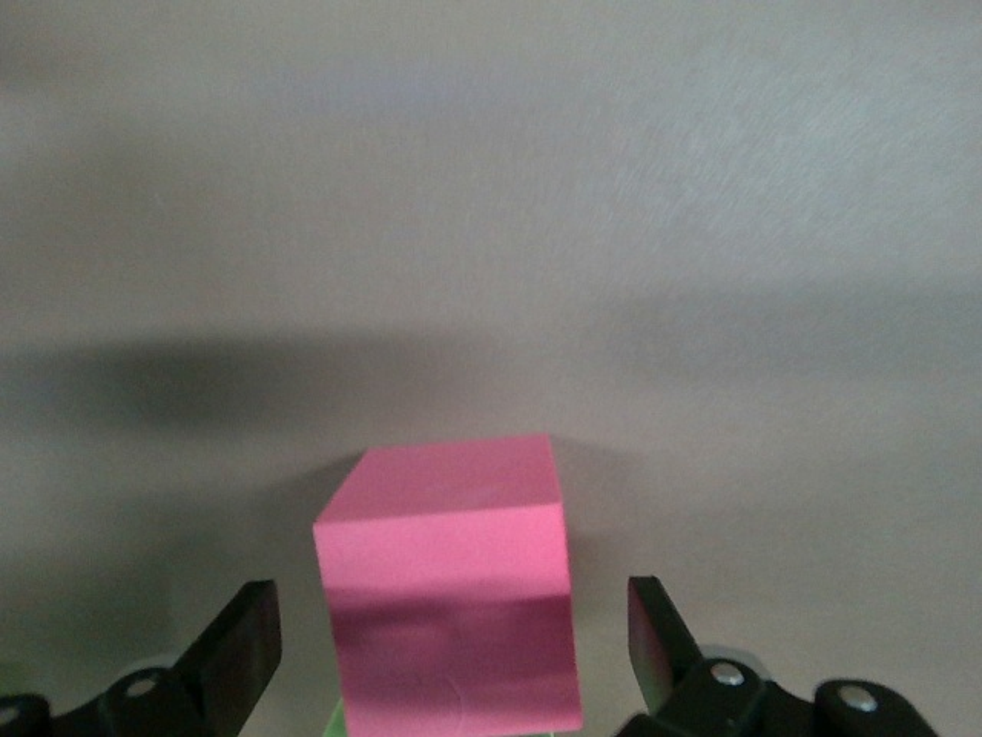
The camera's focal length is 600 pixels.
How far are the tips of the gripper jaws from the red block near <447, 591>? Measured at the fingertips, my distance to the red block near <447, 591> is 30 mm.
